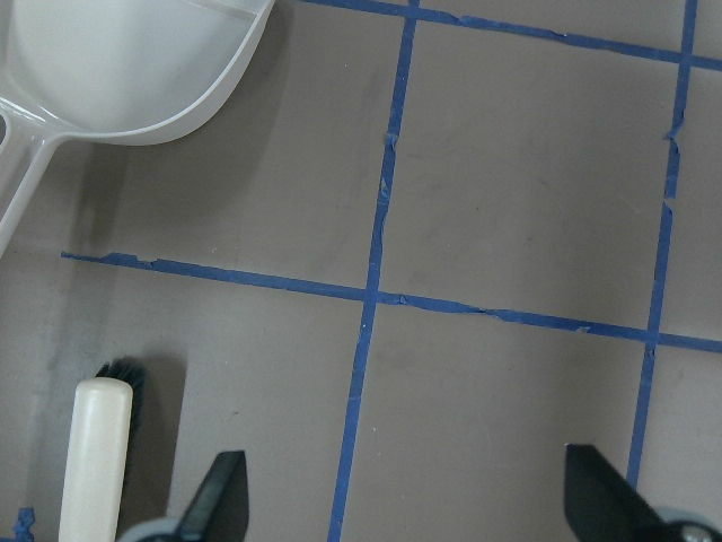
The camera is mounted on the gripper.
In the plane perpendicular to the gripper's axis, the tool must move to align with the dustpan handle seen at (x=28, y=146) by 244mm left and 121mm up.
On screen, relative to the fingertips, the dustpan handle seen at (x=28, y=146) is higher.
